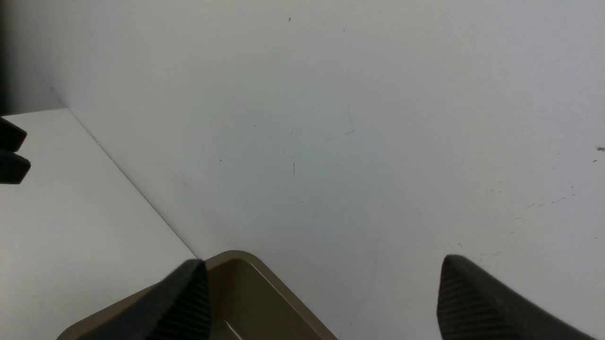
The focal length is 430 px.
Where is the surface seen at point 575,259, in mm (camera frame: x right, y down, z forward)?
(179, 56, 293)

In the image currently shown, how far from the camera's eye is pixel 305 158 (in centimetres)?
43.2

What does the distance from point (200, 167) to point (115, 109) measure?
21.3 centimetres

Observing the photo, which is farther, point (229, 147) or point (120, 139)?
point (120, 139)

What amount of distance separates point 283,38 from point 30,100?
0.71 meters

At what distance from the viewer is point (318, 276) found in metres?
0.46

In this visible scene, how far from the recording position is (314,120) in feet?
1.35

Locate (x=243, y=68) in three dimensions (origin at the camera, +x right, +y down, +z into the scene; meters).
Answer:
(-0.073, -0.117, 0.458)

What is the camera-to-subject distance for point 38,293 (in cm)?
48.8

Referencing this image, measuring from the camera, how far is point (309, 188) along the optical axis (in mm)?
439

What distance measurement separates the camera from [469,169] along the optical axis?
327 millimetres

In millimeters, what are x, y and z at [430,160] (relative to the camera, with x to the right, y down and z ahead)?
(96, -14, 345)

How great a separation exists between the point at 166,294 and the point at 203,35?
1.455ft

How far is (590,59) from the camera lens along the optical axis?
262 mm

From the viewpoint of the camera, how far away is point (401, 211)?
1.230ft

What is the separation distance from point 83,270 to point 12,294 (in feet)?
0.25

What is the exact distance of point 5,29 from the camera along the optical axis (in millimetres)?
878

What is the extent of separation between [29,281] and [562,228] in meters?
0.54

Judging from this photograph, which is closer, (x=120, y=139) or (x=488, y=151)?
(x=488, y=151)

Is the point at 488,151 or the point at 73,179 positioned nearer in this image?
the point at 488,151

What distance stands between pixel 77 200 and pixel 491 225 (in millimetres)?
548

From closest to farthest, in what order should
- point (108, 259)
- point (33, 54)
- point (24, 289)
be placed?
1. point (24, 289)
2. point (108, 259)
3. point (33, 54)

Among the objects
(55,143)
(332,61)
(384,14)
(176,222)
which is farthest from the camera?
(55,143)
